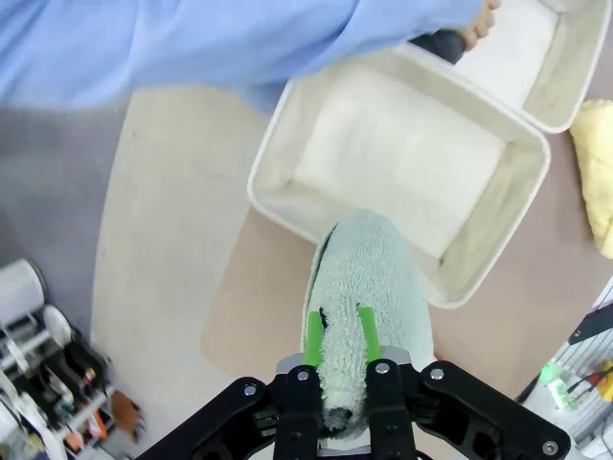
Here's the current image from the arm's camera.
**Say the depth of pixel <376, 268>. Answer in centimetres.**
17.9 cm

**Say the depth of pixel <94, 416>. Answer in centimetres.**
209.8 cm

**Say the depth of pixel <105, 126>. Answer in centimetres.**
159.7 cm

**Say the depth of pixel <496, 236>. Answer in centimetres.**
34.9 cm

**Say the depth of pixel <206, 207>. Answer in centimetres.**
157.3 cm

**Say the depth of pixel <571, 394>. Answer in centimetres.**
58.6 cm

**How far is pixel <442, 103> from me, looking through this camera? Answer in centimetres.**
41.7 cm

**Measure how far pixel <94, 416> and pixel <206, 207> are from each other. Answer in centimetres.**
202.9 cm

